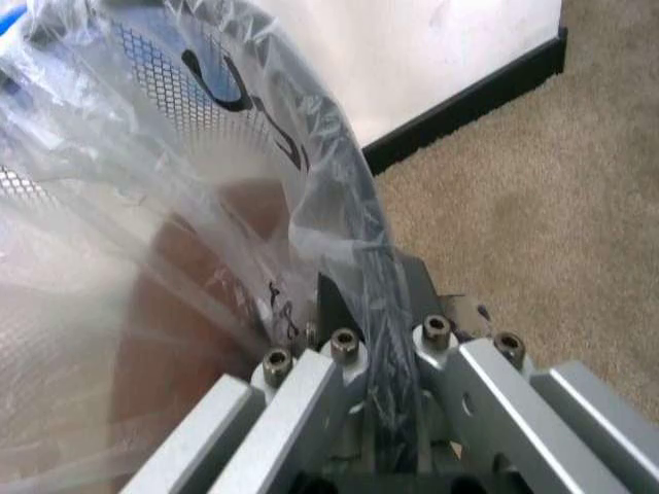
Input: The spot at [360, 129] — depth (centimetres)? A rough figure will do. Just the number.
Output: 53
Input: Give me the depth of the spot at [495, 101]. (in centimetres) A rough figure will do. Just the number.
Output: 55
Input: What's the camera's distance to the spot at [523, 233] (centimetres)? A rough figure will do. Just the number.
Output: 45
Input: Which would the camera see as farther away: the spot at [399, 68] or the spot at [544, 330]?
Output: spot at [399, 68]
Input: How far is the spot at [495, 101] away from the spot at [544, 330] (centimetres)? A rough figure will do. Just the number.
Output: 30
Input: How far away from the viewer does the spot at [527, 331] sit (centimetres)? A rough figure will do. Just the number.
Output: 40
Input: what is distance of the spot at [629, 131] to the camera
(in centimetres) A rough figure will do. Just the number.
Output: 45
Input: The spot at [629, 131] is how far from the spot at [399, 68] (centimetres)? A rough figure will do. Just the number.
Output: 32
